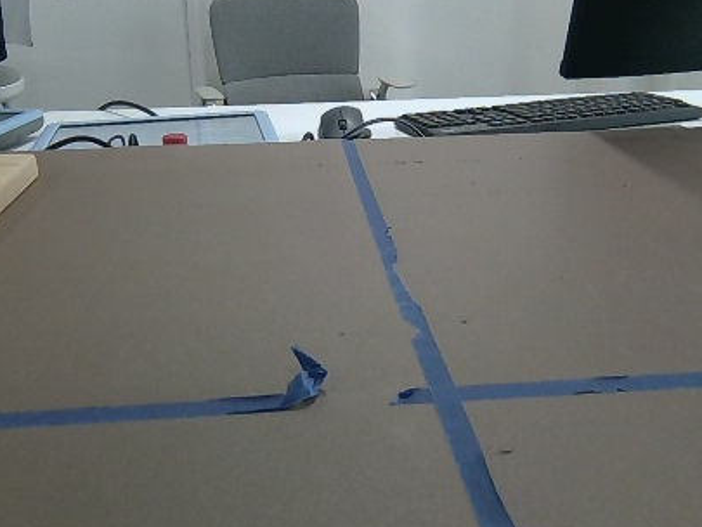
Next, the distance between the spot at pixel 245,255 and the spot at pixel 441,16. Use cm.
225.2 cm
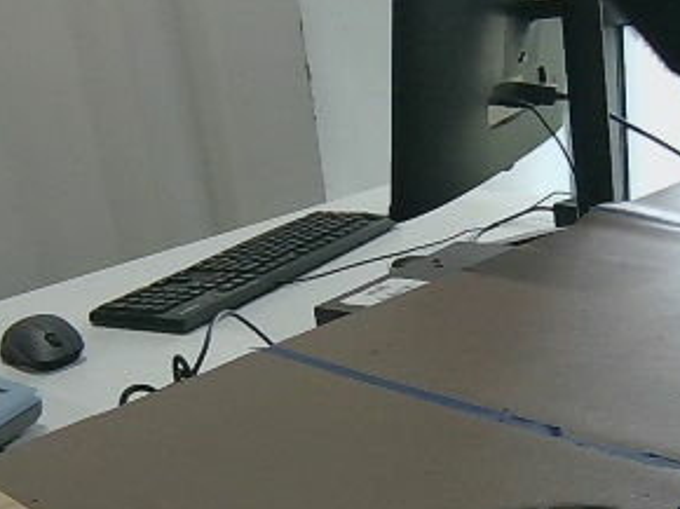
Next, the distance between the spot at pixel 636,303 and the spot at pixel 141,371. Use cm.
50.6 cm
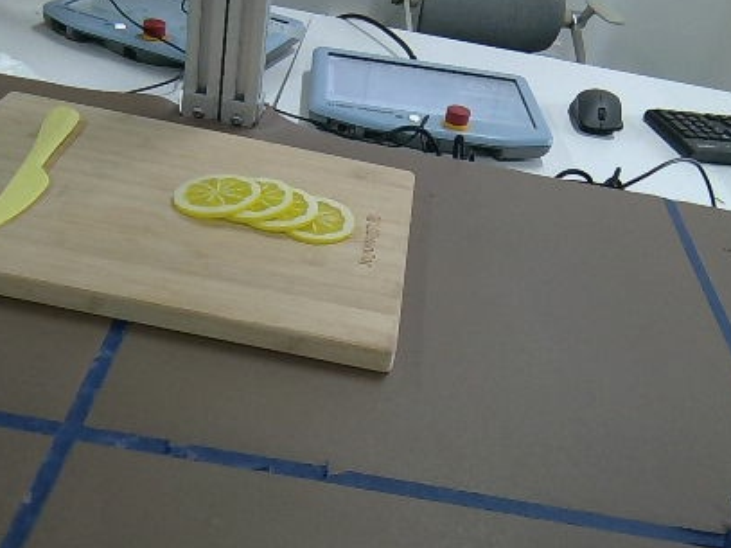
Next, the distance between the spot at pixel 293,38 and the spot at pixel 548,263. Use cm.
67.6 cm
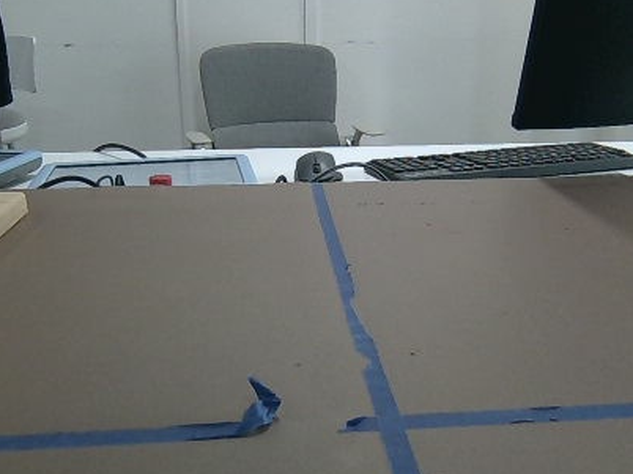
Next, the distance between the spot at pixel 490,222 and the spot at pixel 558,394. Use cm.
25.6 cm
